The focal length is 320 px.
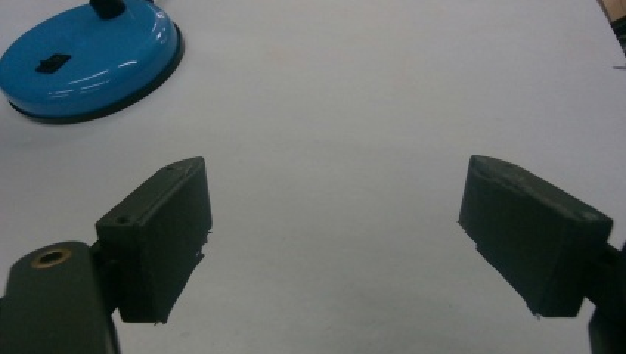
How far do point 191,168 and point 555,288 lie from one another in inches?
3.68

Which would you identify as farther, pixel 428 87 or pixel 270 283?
pixel 428 87

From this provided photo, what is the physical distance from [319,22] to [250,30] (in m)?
0.062

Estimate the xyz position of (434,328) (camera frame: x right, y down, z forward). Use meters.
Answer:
(0.053, 0.065, 0.137)

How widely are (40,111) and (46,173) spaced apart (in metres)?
0.053

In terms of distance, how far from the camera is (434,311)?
5.55 inches

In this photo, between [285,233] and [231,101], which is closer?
[285,233]

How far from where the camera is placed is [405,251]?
158mm

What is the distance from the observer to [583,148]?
0.608 ft

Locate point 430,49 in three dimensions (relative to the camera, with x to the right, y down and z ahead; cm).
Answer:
(9.3, -10.0, 24.9)

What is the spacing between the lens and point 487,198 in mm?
86

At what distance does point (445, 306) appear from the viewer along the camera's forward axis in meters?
0.142

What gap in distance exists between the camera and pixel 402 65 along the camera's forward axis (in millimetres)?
241

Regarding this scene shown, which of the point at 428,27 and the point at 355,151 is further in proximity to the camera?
the point at 428,27

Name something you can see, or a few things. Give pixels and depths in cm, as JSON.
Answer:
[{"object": "black switch", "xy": [52, 62], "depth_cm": 23.3}]

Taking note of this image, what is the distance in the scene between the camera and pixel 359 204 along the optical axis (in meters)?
0.175

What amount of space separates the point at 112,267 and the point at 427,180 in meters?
0.157

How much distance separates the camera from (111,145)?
218 millimetres
